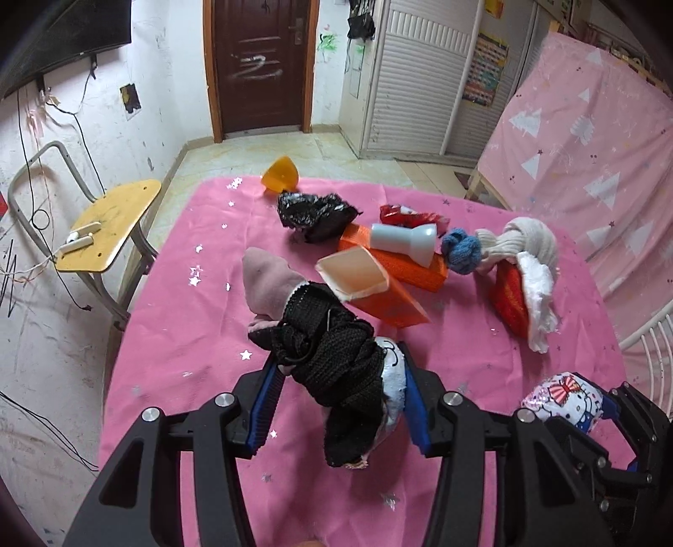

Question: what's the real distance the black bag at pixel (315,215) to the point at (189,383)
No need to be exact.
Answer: 16 cm.

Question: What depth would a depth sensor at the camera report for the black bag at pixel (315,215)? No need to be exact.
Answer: 20 cm.

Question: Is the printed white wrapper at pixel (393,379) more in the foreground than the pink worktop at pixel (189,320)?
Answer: Yes.

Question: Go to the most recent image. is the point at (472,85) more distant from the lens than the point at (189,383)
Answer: Yes.

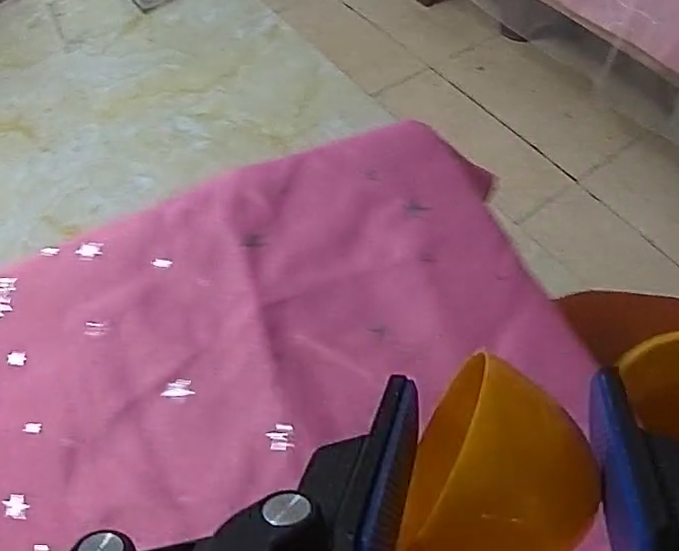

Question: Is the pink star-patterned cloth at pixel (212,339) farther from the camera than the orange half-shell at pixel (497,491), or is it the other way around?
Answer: The pink star-patterned cloth.

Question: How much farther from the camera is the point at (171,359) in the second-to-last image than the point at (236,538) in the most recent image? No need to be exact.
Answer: 8 cm.

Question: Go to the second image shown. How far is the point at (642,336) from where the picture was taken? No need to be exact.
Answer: 61 cm.

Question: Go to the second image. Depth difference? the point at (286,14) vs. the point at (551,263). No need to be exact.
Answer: 55 cm.

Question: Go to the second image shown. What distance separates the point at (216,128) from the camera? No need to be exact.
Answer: 146 cm.

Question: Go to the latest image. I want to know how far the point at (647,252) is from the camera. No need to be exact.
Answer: 115 cm.

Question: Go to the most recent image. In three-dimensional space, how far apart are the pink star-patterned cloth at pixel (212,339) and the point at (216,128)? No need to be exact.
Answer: 127 cm.

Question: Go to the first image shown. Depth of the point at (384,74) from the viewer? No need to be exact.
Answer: 127 cm.

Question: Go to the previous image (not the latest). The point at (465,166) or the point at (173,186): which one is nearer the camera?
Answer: The point at (173,186).

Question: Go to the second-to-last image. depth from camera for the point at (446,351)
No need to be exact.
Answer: 18 cm.

